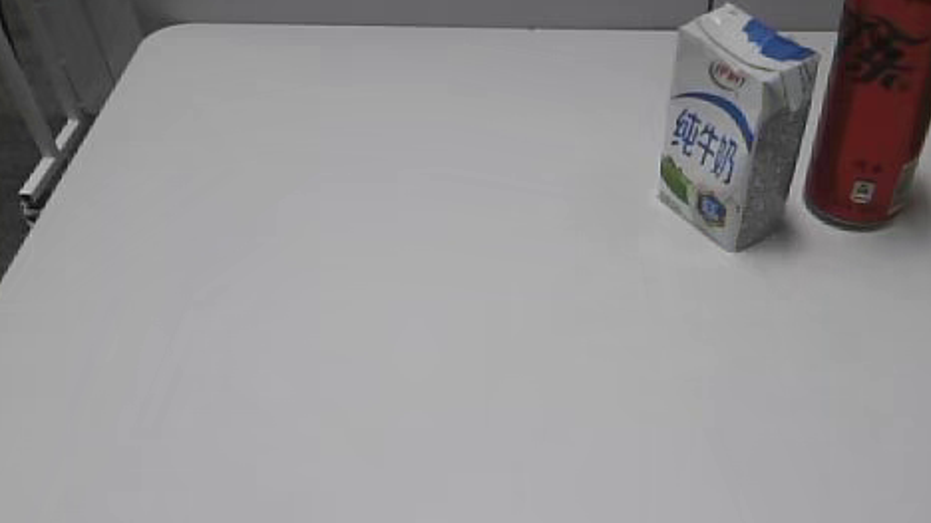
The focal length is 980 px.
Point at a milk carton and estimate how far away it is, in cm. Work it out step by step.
Location: (741, 76)
Endpoints: (707, 233), (755, 19)
Size in the image = √((755 − 707)² + (233 − 19)²) = 219 px
Physical size ≈ 10.8 cm
Distance from the camera = focal length × physical size / size in the image = 980 × 10.8 / 219 = 48.3 cm
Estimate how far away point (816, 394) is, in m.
0.445
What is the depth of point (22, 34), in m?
0.641
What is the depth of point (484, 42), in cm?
66.2
